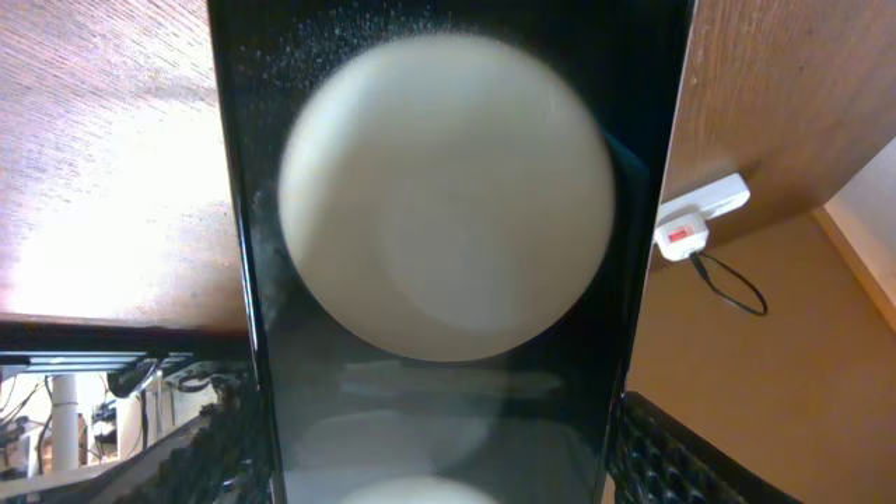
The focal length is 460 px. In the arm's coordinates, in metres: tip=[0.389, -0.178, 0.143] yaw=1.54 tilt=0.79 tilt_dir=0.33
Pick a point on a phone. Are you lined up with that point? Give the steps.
Phone: at (483, 427)
Spot straight below the gripper: (444, 413)
Error right in the image ≈ 0.006 m
Error up in the image ≈ 0.002 m
Image right, in the arm's axes = (cos(yaw), sin(yaw)) = (cos(1.54), sin(1.54)) = (0.031, 1.000)
Image up, in the arm's axes = (-sin(yaw), cos(yaw)) = (-1.000, 0.031)
Move = error right × image right + error up × image up = 0.006 × (0.031, 1.000) + 0.002 × (-1.000, 0.031) = (-0.002, 0.006) m
Goal = tip + move = (0.389, -0.178) + (-0.002, 0.006) = (0.387, -0.172) m
Length of the move = √((-0.002)² + 0.006²) = 0.006 m
Lined up (within 0.02 m)? 0.006 < 0.02, so yes
